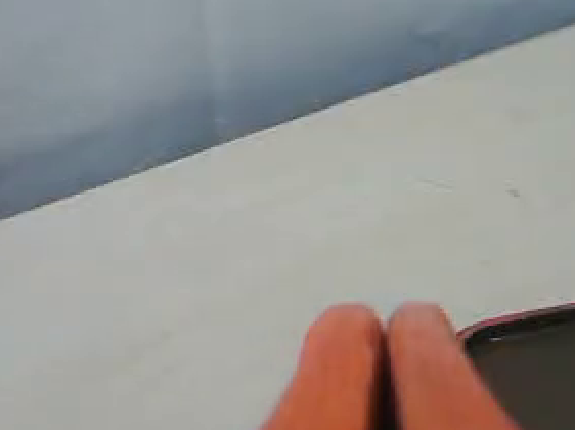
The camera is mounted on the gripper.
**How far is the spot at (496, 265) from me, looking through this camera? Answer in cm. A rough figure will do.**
Roughly 66 cm from the viewpoint.

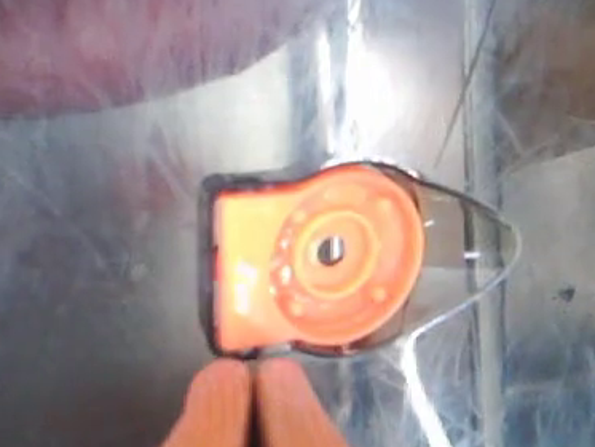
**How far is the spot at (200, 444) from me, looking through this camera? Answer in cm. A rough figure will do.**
Roughly 9 cm from the viewpoint.

